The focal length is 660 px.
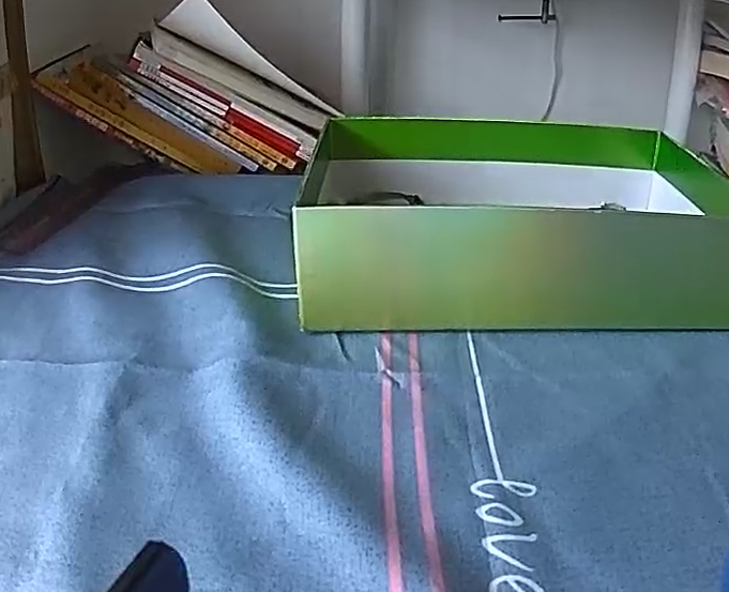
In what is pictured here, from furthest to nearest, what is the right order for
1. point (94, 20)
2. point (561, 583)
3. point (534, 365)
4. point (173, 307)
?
point (94, 20)
point (173, 307)
point (534, 365)
point (561, 583)

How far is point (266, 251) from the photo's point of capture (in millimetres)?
460

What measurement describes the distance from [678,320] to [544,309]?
82 millimetres

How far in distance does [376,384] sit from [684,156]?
30.9 centimetres

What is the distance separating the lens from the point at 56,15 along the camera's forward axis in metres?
0.577

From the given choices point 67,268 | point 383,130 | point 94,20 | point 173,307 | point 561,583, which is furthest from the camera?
point 94,20

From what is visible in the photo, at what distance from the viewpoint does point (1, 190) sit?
0.498 m

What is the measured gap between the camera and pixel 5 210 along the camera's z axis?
50.6cm

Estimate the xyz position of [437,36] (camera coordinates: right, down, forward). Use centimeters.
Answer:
(7.2, -28.4, 67.8)

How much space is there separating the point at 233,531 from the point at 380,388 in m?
0.107

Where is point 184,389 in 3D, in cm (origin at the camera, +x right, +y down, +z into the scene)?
(-9.0, 4.4, 31.7)

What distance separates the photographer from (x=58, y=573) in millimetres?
213

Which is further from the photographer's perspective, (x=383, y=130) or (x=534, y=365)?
(x=383, y=130)

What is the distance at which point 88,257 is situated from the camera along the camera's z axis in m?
0.460

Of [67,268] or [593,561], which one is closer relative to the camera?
[593,561]

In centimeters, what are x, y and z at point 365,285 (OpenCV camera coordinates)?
(0.0, -0.6, 34.4)

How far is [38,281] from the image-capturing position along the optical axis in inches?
17.00

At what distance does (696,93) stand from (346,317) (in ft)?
1.611

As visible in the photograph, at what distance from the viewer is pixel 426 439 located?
0.918 feet

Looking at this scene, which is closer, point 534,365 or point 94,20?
point 534,365

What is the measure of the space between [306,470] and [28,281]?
0.291m

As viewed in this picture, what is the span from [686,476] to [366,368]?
0.531 ft

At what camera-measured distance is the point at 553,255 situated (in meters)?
0.333
